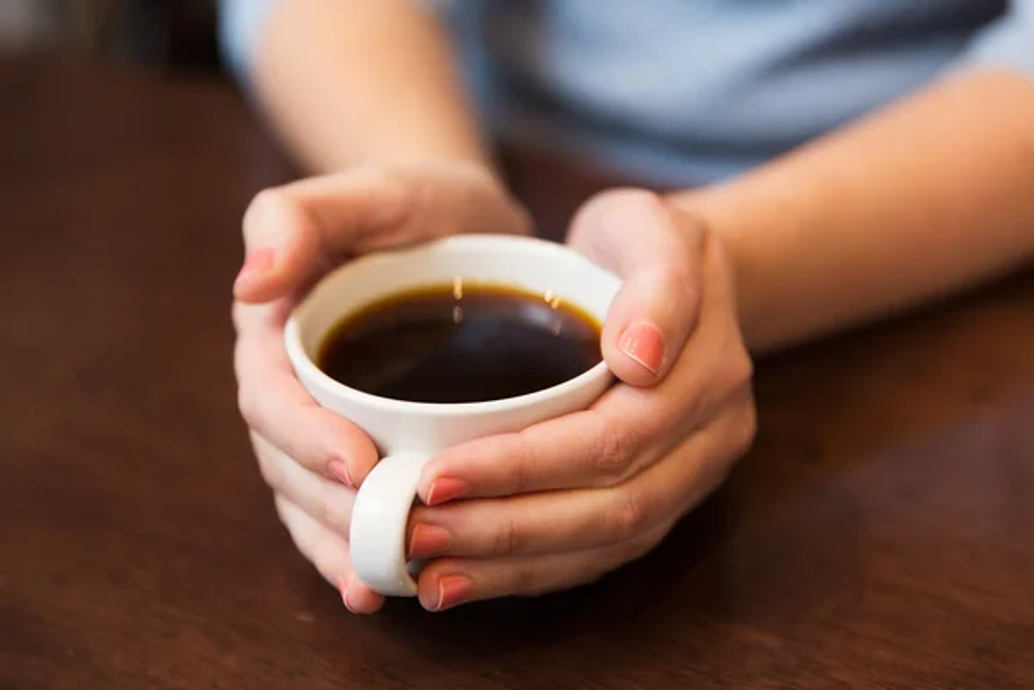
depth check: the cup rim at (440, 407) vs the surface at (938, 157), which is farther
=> The surface at (938, 157)
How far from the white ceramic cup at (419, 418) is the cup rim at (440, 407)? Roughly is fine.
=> About 6 mm
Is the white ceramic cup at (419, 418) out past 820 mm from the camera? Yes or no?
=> No
